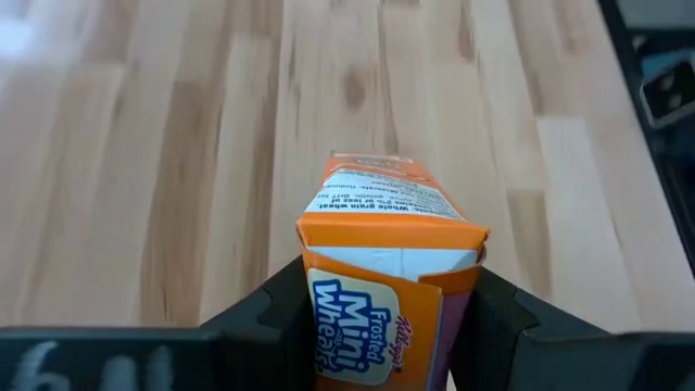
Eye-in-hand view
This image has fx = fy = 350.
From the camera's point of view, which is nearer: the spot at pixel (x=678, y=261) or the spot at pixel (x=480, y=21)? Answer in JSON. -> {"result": "spot at pixel (x=678, y=261)"}
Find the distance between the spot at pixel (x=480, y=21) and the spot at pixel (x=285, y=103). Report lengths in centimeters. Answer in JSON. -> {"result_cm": 20.8}
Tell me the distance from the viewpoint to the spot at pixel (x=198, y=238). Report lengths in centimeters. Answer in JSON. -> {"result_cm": 25.3}
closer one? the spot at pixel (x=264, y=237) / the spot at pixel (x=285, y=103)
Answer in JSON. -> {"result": "spot at pixel (x=264, y=237)"}
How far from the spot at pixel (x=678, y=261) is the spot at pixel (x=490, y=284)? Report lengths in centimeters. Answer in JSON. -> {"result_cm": 29.4}
